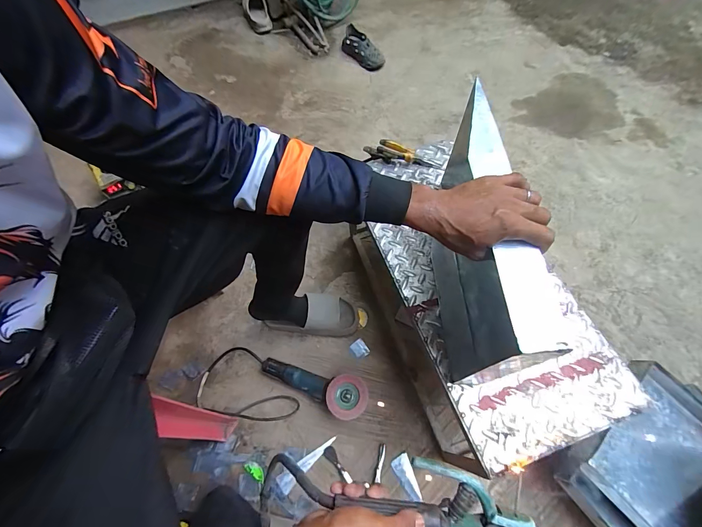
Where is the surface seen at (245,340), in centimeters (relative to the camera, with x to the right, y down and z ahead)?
(-30.9, 22.6, 89.7)

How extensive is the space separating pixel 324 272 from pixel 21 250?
77.2cm

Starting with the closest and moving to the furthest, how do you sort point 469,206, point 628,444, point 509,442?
point 469,206
point 509,442
point 628,444

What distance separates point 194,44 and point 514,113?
1.584m

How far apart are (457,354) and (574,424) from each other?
0.198 meters

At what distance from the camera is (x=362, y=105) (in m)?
1.371

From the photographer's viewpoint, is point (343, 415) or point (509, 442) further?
point (343, 415)

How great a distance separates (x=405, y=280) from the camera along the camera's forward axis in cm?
62.4

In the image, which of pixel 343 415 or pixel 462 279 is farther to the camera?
pixel 343 415

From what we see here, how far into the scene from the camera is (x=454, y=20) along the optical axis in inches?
69.66

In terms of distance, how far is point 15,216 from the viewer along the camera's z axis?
21.6 centimetres

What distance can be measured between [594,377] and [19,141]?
738 mm

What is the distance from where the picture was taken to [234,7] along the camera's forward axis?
163.7 cm

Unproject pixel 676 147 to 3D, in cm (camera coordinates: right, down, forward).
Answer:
(122.1, -43.7, 115.0)

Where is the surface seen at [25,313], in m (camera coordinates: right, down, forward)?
(-0.274, 0.042, 0.258)

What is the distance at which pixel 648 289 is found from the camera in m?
0.910

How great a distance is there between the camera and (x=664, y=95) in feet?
4.305

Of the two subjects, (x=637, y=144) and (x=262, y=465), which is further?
(x=637, y=144)

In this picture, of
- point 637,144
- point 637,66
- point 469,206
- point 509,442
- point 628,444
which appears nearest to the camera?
point 469,206

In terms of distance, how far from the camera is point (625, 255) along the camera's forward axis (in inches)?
38.27

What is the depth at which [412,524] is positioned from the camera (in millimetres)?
321

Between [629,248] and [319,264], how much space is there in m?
0.997

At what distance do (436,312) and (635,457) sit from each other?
496 millimetres
